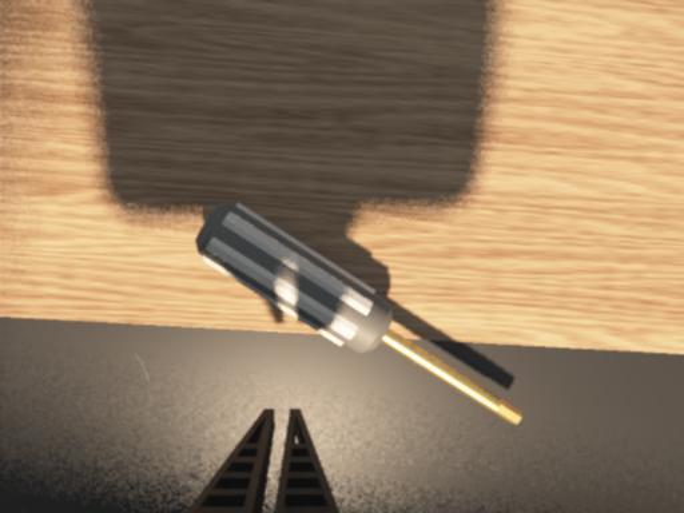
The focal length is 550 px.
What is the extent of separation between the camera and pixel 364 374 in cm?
21.1

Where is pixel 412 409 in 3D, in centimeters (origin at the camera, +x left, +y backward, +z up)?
(-2.7, -21.4, -6.0)

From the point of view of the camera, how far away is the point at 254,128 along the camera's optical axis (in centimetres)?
19.5

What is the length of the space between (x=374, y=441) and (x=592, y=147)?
0.139 metres

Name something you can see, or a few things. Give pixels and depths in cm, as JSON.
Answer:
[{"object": "screwdriver", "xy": [317, 293], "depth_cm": 18.2}]

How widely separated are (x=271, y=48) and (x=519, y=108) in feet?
0.299

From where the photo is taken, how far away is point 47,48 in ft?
0.612

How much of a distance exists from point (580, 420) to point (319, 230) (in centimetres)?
12.9

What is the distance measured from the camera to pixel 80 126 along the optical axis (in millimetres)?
191

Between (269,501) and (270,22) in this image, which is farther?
(269,501)

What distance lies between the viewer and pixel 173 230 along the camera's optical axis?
198 mm

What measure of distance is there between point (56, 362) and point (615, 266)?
0.699 feet

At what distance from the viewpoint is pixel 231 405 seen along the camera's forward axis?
0.685ft

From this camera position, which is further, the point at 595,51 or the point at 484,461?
the point at 484,461

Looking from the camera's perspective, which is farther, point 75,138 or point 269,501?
point 269,501

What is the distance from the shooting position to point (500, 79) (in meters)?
0.198

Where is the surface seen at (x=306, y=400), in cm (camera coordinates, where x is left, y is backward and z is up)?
(1.4, -21.0, -5.5)

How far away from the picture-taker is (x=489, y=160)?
20.1cm
